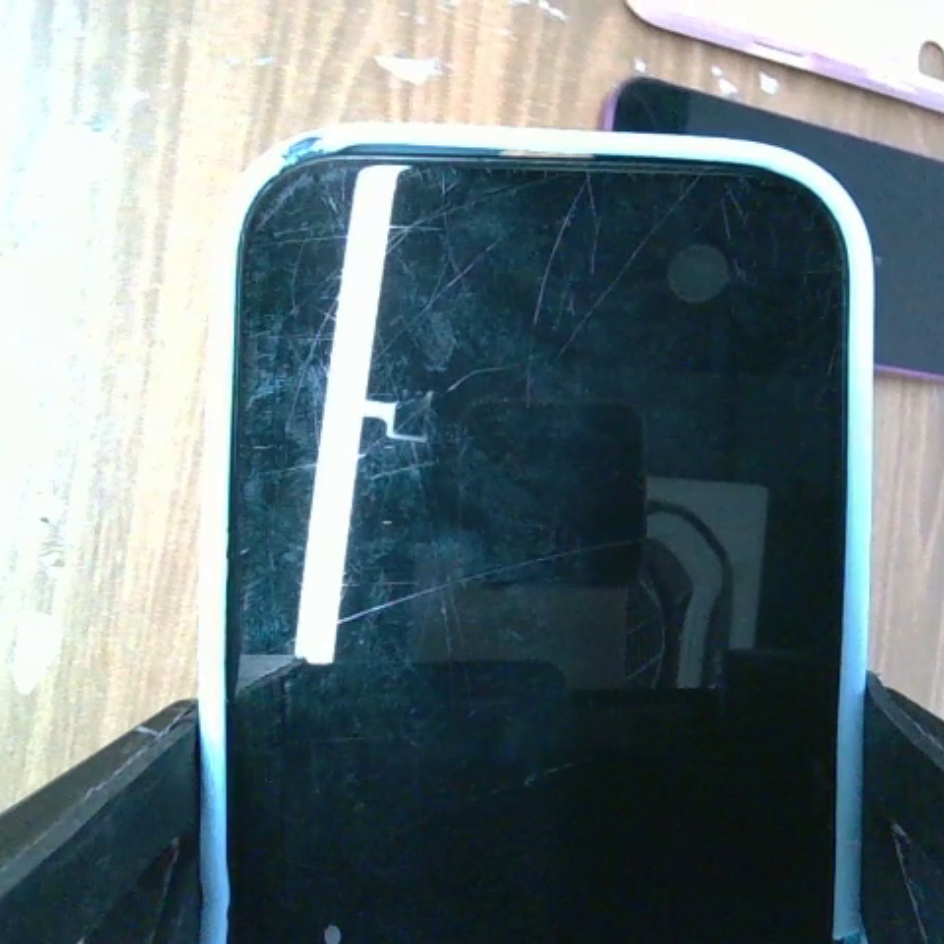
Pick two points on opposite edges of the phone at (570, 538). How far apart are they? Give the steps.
Real span ≈ 7.3 cm
Edge pixels: (205, 530), (867, 545)
Span in the image = sqrt((867 - 205)^2 + (545 - 530)^2) = 662 px
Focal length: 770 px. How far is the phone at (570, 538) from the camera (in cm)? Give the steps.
Distance from the camera = focal length * real span / span in the image = 770 * 7.3 / 662 = 8.5 cm
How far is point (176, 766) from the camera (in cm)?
8.3
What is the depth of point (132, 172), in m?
0.179
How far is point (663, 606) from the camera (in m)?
0.085
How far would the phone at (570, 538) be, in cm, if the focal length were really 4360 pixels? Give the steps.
Distance from the camera = focal length * real span / span in the image = 4360 * 7.3 / 662 = 48.1 cm
